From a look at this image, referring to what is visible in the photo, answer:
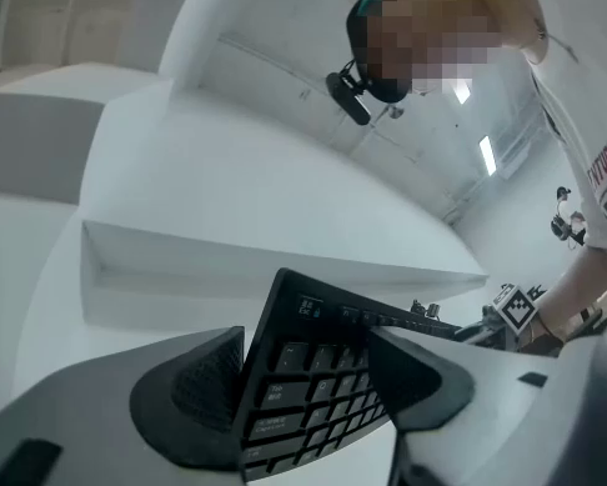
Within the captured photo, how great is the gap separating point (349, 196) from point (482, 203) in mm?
4267

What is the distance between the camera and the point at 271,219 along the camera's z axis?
1.781 ft

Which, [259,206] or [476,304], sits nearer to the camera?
[259,206]

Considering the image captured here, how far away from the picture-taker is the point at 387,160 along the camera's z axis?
2.181 metres

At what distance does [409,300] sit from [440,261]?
539mm

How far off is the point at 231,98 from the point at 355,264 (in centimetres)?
172.8

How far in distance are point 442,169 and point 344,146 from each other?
191.4 centimetres

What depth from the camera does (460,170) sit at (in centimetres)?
261.7

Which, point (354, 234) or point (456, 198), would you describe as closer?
point (354, 234)

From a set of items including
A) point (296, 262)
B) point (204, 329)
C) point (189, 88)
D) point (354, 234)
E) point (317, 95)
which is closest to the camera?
point (204, 329)

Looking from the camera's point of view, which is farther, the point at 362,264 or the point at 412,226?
the point at 412,226

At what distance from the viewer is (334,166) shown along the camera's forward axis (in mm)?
1334

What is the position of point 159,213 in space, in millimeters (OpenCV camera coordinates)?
(-318, -63, 356)

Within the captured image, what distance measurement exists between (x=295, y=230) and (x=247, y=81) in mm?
1596

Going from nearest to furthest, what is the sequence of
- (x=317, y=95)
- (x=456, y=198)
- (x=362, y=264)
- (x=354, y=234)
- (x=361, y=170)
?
(x=362, y=264) → (x=354, y=234) → (x=317, y=95) → (x=361, y=170) → (x=456, y=198)

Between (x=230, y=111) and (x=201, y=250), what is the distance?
1.181m

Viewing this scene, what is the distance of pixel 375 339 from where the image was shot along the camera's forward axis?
81mm

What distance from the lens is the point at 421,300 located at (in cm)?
99.6

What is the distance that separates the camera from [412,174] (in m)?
2.449

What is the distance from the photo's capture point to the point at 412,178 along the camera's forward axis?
98.37 inches

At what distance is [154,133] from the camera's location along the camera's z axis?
1.691 feet

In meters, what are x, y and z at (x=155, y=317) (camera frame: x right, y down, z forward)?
(-0.339, 0.174, 0.357)

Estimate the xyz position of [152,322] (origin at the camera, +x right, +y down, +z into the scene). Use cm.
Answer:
(-34.0, 18.3, 34.7)
